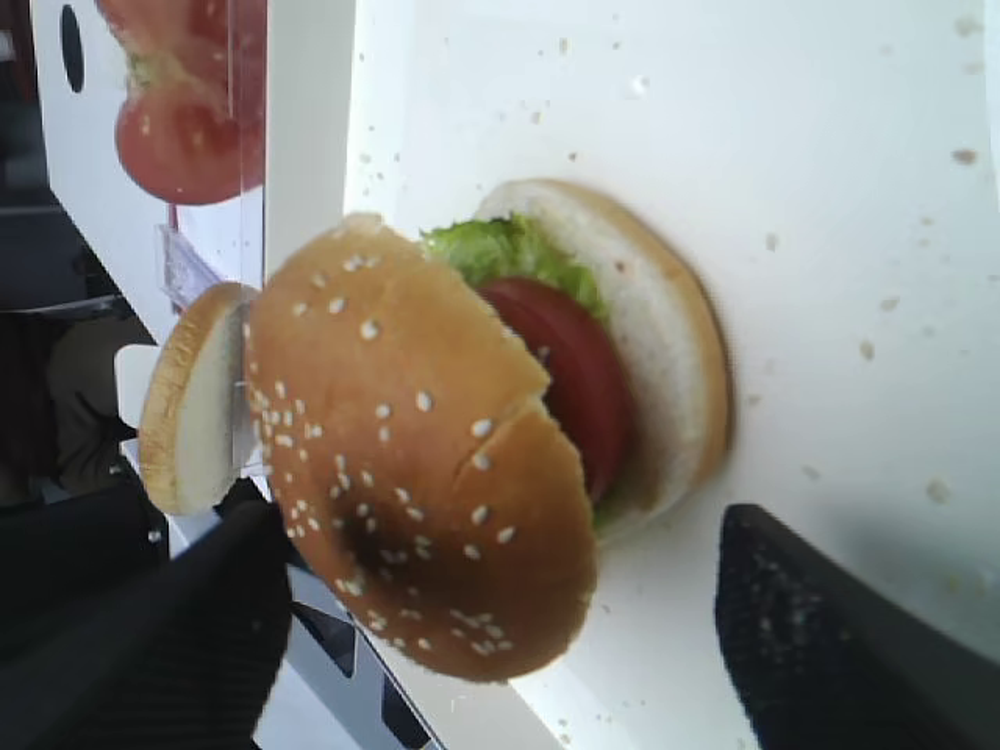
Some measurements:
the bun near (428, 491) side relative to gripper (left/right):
left
